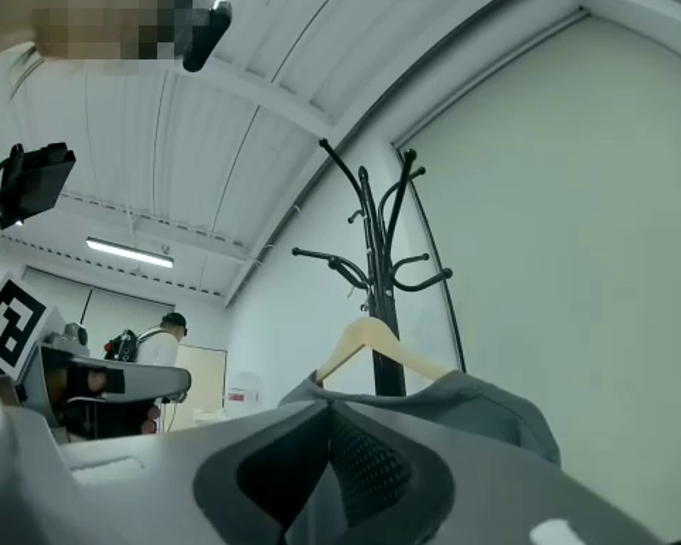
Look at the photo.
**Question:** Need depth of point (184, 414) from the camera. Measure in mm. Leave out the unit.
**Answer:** 2680

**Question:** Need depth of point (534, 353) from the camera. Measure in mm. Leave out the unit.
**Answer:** 485

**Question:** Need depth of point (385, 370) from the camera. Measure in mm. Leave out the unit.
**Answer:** 333

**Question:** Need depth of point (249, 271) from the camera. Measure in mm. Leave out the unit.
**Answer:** 3267

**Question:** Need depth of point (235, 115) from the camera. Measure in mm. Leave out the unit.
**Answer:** 1369

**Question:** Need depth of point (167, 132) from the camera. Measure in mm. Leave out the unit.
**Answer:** 1349

